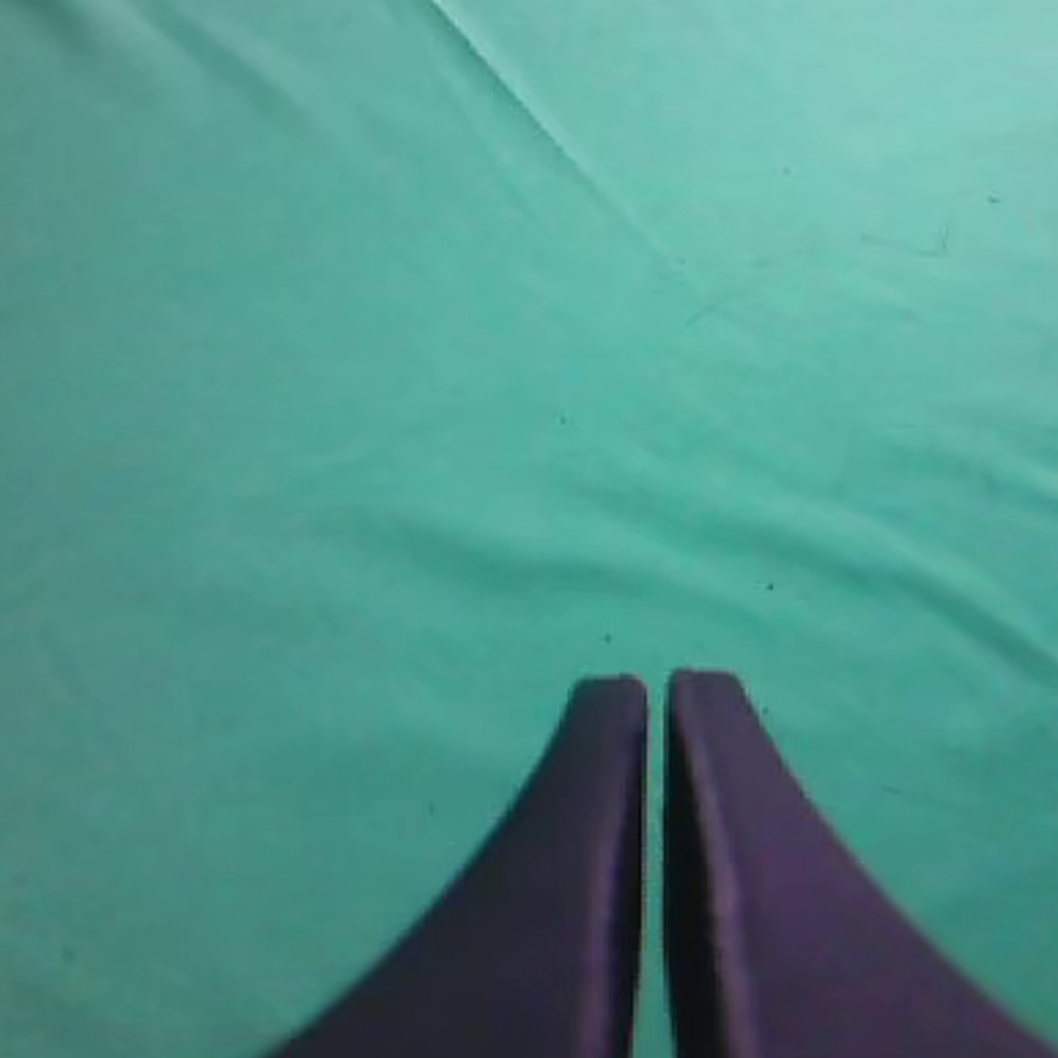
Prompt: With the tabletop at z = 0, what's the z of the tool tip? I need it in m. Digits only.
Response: 0.227

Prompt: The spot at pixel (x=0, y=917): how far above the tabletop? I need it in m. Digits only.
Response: 0.000

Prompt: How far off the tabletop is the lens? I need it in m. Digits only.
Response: 0.340

